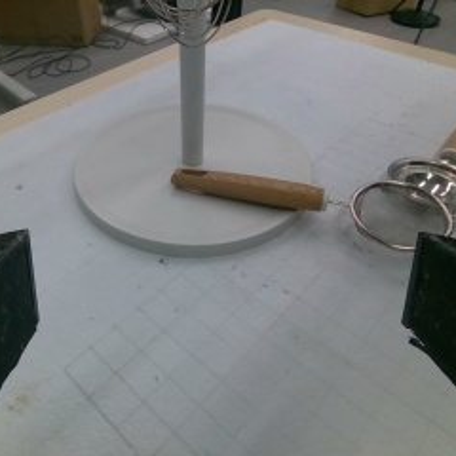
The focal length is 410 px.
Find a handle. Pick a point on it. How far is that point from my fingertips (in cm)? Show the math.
Where the fingertips would meet: at (214, 255), depth ≈ 11.4 cm
Handle: at (280, 194), depth ≈ 31.2 cm
Forward = object depth - fingertip depth = 31.2 - 11.4 = 19.8 cm
Right of the fingertips ≈ 6.7 cm
Down from the fingertips ≈ -3.2 cm
Distance = √(forward² + right² + down²) = √(19.8² + 6.7² + (-3.2)²) = 21.1 cm
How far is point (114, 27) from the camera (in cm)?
226.0
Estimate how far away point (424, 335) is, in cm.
8.9
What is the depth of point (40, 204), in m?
0.35
